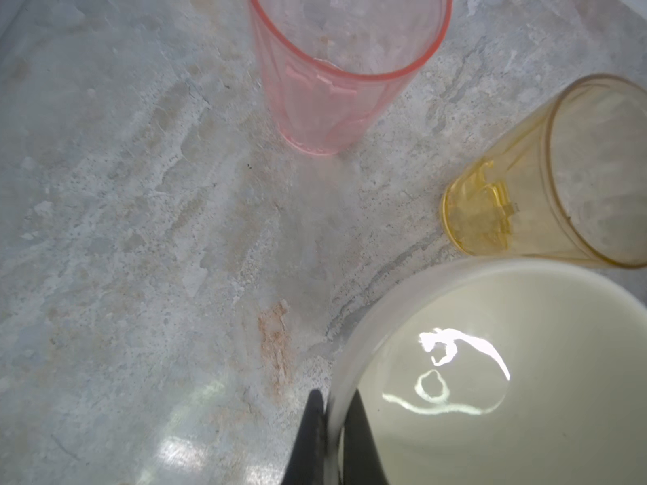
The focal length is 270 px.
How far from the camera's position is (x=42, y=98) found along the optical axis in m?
0.164

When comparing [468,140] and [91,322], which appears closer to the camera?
[91,322]

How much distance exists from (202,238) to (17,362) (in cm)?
10.9

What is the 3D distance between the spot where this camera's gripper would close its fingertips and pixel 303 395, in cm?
8.6

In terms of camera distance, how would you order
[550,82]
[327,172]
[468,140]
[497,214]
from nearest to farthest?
[497,214] < [327,172] < [468,140] < [550,82]

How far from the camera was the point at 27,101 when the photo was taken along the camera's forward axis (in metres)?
0.162

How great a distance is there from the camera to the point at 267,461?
161 mm

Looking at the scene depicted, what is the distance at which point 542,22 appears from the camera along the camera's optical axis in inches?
9.45

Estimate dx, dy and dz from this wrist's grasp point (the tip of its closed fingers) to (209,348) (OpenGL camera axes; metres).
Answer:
(-0.070, -0.007, -0.070)

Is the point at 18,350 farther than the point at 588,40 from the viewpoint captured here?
No

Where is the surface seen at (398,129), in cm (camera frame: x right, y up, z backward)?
(5.5, 7.8, -20.2)

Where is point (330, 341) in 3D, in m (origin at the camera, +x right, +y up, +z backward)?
(0.005, -0.060, -0.176)

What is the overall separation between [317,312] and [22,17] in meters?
0.238

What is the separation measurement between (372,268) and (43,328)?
0.190 meters

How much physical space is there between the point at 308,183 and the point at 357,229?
4.4 centimetres

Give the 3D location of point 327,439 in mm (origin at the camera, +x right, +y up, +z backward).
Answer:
(1, -51, -74)

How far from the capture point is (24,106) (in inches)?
6.36

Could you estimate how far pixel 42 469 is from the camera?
0.470 ft

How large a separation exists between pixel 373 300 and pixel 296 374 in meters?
0.066

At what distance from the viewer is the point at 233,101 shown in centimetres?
18.2

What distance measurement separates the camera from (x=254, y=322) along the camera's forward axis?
0.169 m

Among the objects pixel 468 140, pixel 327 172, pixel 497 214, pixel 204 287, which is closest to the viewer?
pixel 497 214

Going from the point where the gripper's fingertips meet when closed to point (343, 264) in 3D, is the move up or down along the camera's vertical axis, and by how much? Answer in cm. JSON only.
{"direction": "up", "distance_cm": 3.8}

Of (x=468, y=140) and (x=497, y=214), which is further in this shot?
(x=468, y=140)

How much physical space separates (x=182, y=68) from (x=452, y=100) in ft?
0.639

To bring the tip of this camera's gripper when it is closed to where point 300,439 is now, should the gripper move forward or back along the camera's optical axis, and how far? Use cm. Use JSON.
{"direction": "back", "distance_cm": 2.3}

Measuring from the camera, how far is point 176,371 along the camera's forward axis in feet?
0.521
